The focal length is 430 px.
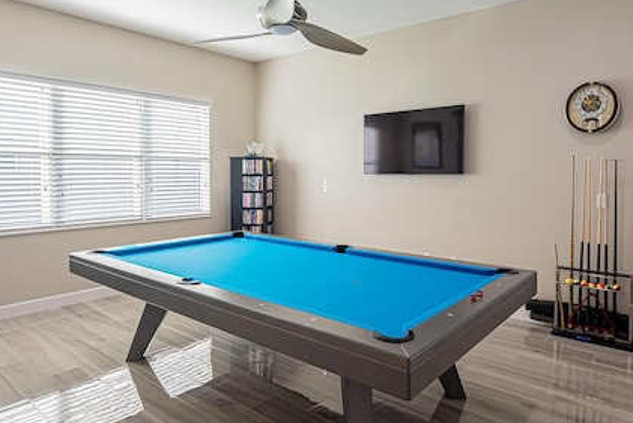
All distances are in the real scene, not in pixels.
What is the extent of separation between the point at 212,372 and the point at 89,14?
345 cm

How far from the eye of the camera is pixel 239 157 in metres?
5.51

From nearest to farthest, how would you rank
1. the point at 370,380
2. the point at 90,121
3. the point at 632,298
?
the point at 370,380 < the point at 632,298 < the point at 90,121

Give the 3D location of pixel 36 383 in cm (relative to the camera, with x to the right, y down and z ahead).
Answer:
(-167, 102, 268)

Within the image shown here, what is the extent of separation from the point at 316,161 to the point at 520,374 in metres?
3.22

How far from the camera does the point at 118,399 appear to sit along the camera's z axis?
2471mm

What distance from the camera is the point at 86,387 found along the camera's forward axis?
8.57 ft

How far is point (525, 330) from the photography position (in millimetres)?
3522

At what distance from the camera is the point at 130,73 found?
14.8ft

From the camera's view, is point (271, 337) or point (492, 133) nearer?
point (271, 337)

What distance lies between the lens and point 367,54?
15.0ft

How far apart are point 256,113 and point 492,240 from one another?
3498 millimetres

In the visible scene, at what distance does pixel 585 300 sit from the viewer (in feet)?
11.1

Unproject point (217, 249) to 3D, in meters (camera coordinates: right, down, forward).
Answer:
(-0.72, 0.27, 3.20)

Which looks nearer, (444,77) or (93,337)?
(93,337)

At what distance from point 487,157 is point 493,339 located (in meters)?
1.55

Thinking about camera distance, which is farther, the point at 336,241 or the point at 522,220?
the point at 336,241

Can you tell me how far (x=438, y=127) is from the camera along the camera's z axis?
4.04 metres

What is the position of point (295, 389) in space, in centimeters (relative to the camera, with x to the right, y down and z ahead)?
(-12, 103, 258)

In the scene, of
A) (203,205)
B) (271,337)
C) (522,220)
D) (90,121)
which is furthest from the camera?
(203,205)

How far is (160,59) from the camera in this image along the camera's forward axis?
4757 mm

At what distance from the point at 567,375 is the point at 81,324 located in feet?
12.0

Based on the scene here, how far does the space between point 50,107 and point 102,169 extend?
744 millimetres
